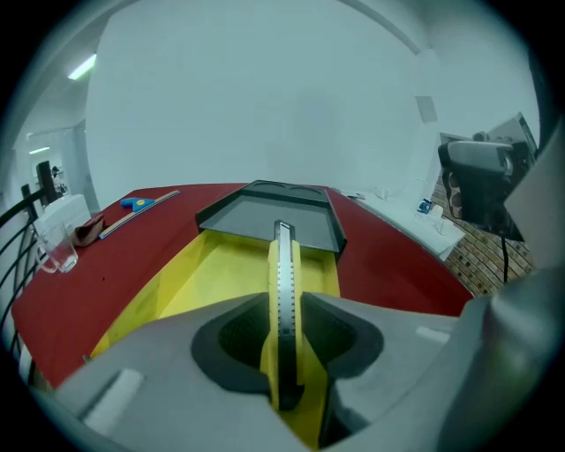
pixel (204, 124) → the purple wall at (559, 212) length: Not visible.
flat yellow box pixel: (221, 270)
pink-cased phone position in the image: Not in frame.
